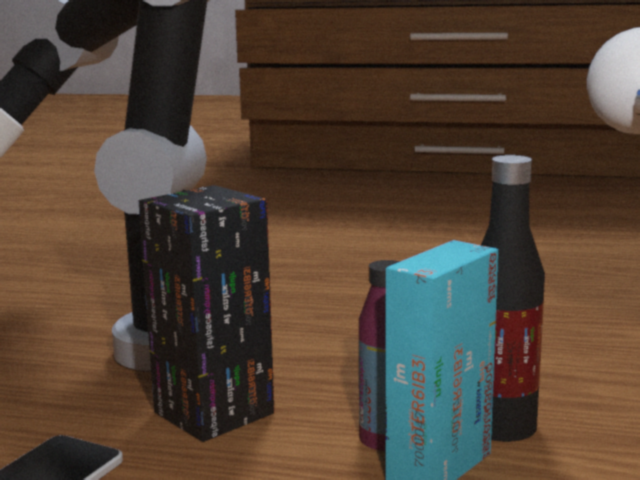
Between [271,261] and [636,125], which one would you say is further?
[271,261]

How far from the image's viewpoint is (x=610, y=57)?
0.56 m

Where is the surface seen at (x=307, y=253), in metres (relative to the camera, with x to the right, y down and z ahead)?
(-0.018, 0.019, 1.283)

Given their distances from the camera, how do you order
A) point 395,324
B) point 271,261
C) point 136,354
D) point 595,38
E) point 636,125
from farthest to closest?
point 595,38 → point 271,261 → point 136,354 → point 395,324 → point 636,125

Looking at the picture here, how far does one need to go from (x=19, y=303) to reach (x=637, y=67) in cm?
80.3

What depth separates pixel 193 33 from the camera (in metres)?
0.84

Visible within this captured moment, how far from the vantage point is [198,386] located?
0.75 metres

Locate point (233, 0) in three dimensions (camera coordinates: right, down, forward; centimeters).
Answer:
(-27.9, -77.2, 295.4)

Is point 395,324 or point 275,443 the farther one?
point 275,443

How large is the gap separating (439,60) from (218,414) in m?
1.02

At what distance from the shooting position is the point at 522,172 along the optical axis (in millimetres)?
710

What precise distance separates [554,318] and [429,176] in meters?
0.77

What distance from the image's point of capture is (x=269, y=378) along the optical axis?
80.0 centimetres

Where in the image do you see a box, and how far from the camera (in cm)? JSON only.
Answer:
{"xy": [440, 361], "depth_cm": 65.2}

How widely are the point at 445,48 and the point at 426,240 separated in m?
0.45

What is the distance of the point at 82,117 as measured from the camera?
2.61m

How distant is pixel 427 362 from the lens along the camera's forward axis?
646 millimetres

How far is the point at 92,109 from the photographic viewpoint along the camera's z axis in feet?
9.07
